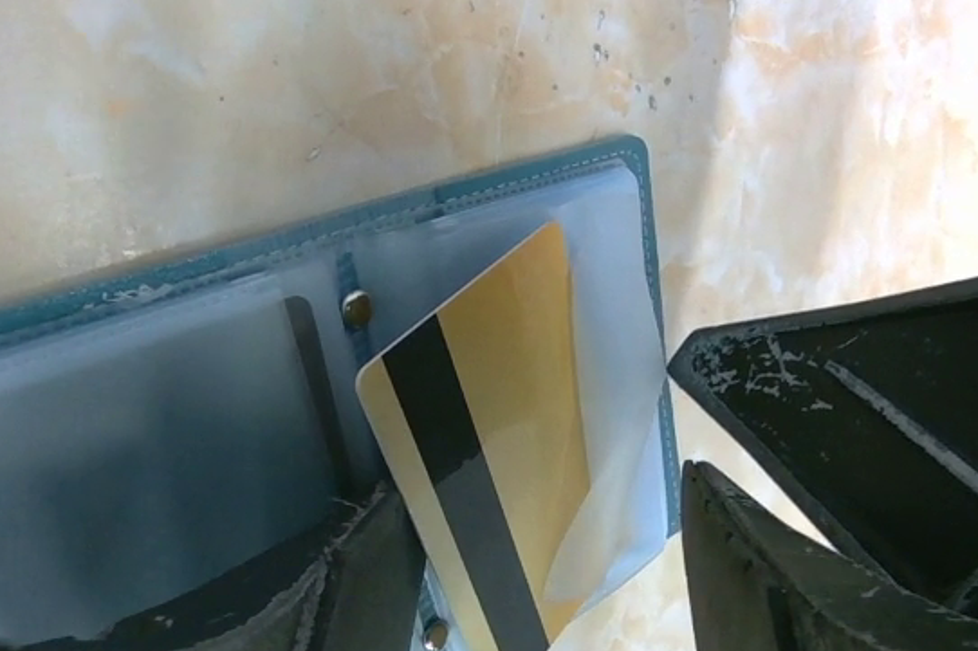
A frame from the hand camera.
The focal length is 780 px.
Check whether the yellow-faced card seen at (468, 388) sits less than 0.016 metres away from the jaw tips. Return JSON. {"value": false}
